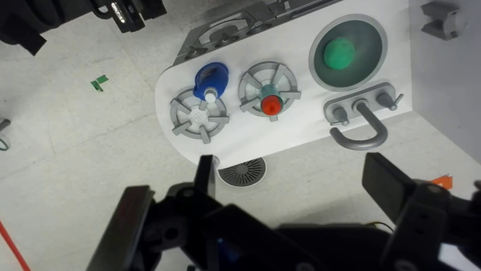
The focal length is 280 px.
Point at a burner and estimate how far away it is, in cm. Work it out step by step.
Location: (199, 117)
Endpoints: (171, 108), (225, 124)
Size in pixels = √((225 - 171)² + (124 - 108)²) = 56 px
Physical size ≈ 12.9 cm
Distance from the camera = focal length · physical size / size in pixels = 280 · 12.9 / 56 = 64.5 cm
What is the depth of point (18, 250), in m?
1.591
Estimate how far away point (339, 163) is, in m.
1.301
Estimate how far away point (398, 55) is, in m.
0.581
